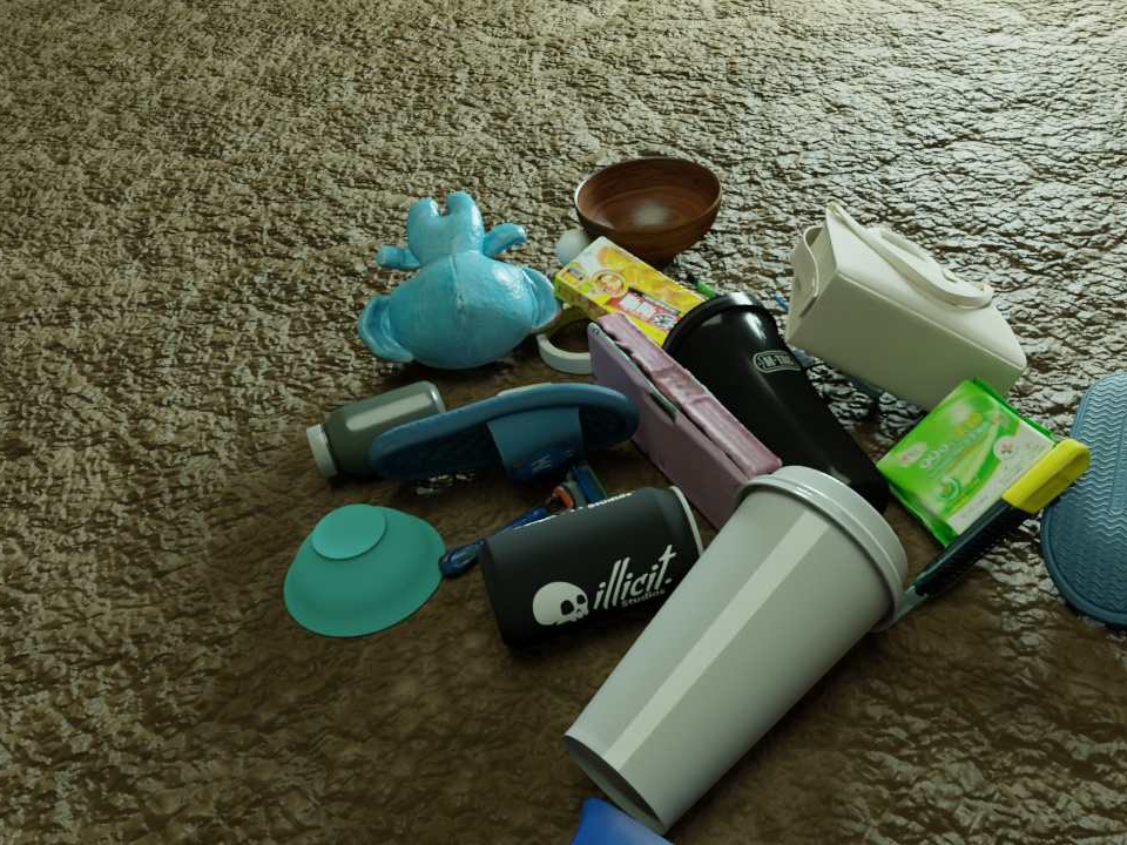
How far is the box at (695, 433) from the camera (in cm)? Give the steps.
Edge pixels: (588, 327), (745, 482)
Actual size ≈ 17.2 cm
Apparent size = √((745 - 588)² + (482 - 327)²) = 221 px
Focal length ≈ 1080 px
Distance from the camera = focal length × actual size / apparent size = 1080 × 17.2 / 221 = 84.1 cm
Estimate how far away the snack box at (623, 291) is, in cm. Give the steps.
Edge pixels: (568, 262), (673, 326)
Actual size ≈ 11.1 cm
Apparent size = √((673 - 568)² + (326 - 262)²) = 123 px
Distance from the camera = focal length × actual size / apparent size = 1080 × 11.1 / 123 = 97.5 cm
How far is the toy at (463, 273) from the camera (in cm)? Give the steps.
Edge pixels: (361, 312), (559, 312)
Actual size ≈ 18.3 cm
Apparent size = 559 - 361 = 198 px
Distance from the camera = focal length × actual size / apparent size = 1080 × 18.3 / 198 = 99.8 cm
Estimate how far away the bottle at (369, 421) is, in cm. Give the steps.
Edge pixels: (313, 457), (443, 403)
Actual size ≈ 11.6 cm
Apparent size = √((443 - 313)² + (457 - 403)²) = 141 px
Distance from the camera = focal length × actual size / apparent size = 1080 × 11.6 / 141 = 88.9 cm
